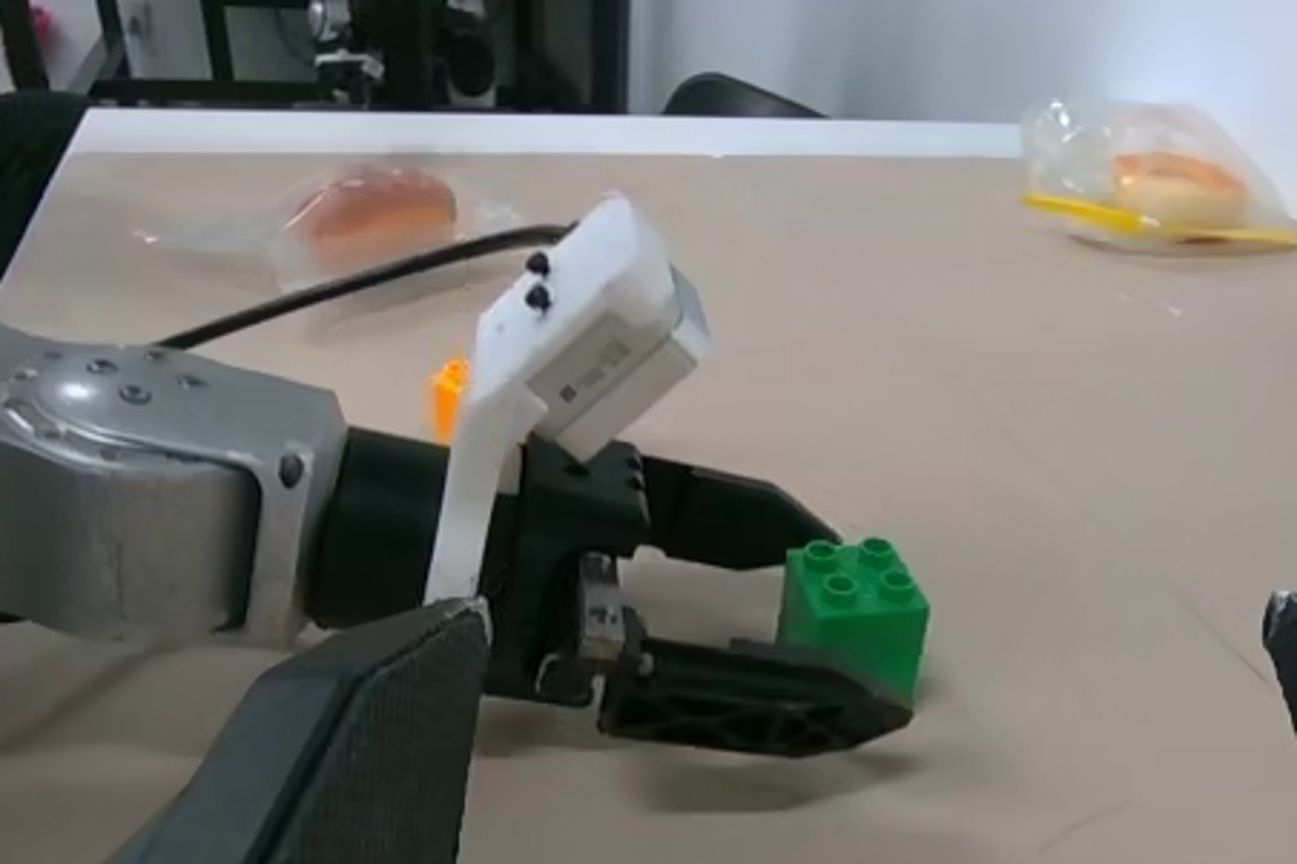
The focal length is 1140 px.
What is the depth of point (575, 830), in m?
0.252
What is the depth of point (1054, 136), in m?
0.702
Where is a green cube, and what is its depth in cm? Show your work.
Position in the image: (859, 612)
Endpoints: (782, 604), (926, 627)
Apparent size = √((926 − 782)² + (627 − 604)²) = 146 px
Physical size ≈ 3.7 cm
Distance = focal length × physical size ÷ apparent size = 1140 × 3.7 ÷ 146 = 28.9 cm
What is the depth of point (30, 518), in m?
0.215
